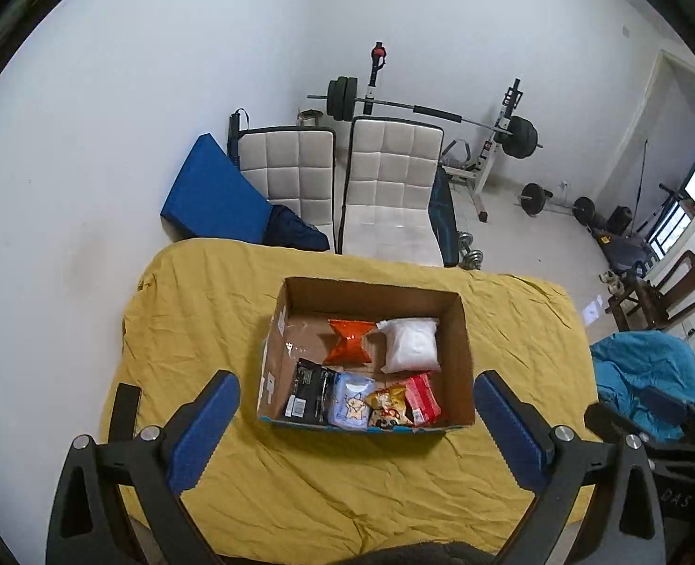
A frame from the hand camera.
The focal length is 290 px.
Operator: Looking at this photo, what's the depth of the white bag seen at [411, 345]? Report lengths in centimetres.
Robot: 49.4 centimetres
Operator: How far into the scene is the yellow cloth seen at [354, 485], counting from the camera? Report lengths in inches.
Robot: 15.6 inches
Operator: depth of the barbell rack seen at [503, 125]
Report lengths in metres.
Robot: 1.605 metres
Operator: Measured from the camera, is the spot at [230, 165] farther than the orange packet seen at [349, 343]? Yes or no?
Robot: yes
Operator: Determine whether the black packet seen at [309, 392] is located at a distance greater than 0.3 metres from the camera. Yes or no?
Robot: yes
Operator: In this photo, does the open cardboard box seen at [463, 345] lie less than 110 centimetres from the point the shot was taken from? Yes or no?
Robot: yes
